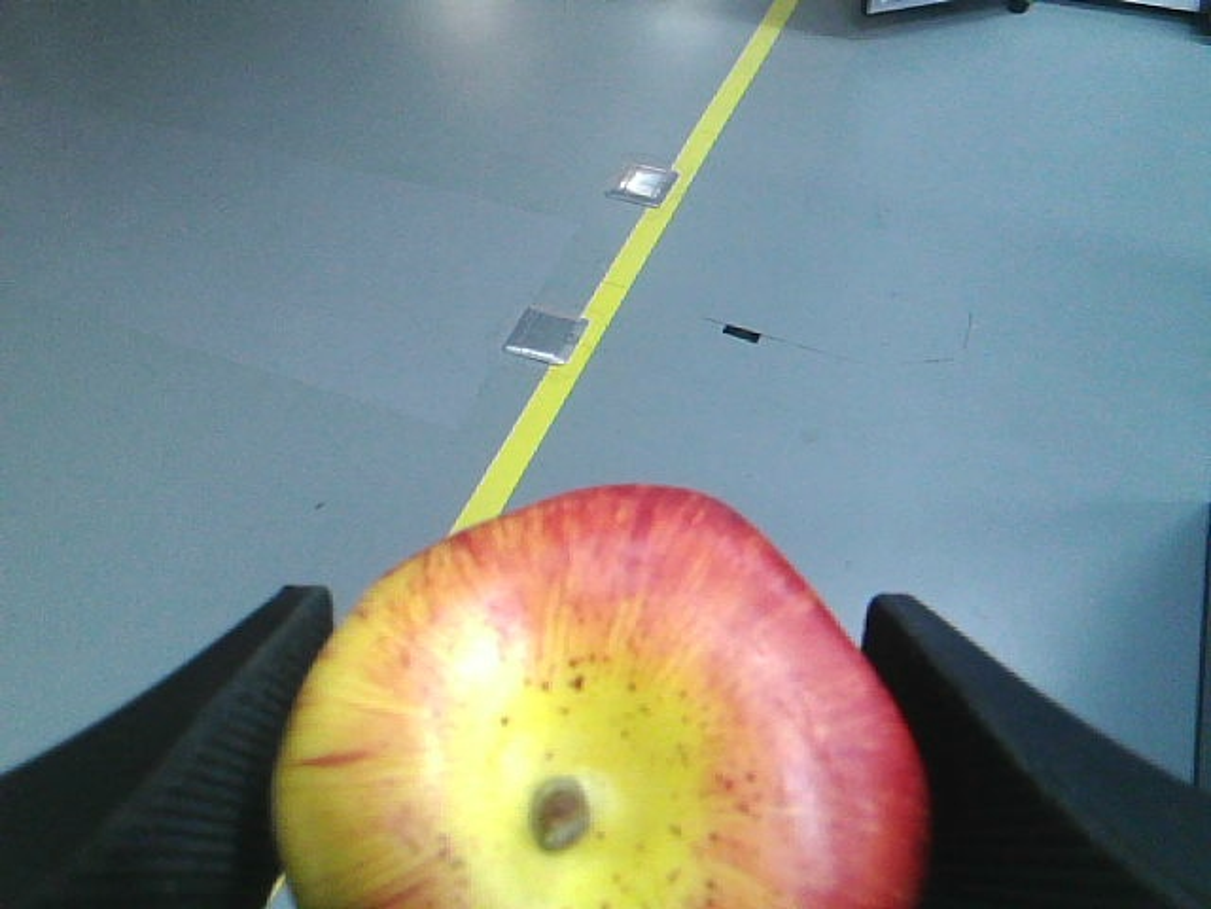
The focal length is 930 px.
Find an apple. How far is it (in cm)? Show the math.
Location: (595, 705)
Opposite edges: (298, 696), (890, 696)
Size in pixels = 890 − 298 = 592 px
True size ≈ 6.6 cm
Distance from the camera = focal length × true size / size in pixels = 930 × 6.6 / 592 = 10.4 cm
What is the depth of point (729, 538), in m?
0.112
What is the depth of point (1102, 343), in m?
1.535
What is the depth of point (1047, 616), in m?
1.245
